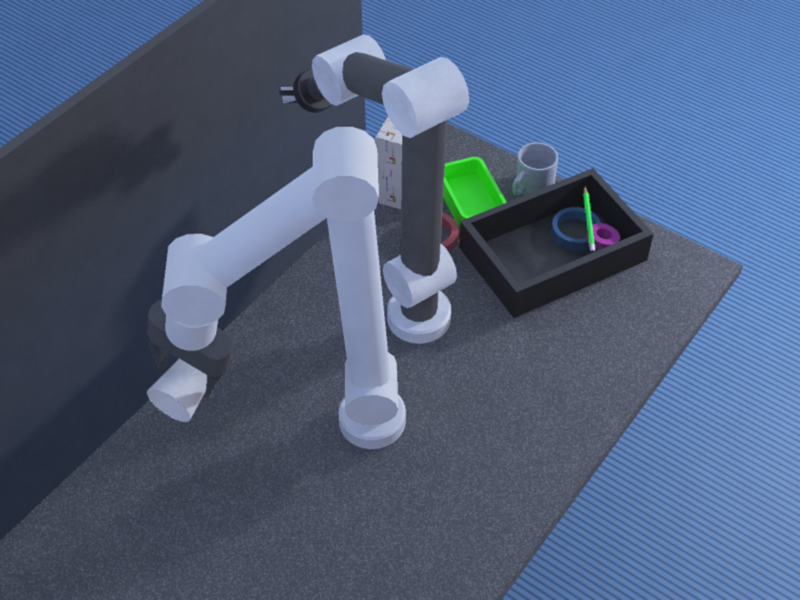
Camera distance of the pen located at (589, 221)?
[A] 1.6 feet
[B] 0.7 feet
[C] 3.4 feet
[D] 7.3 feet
D
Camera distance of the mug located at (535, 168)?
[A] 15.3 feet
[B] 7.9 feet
B
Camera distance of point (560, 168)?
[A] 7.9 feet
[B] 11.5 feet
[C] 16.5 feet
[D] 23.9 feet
B
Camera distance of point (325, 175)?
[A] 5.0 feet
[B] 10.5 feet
A
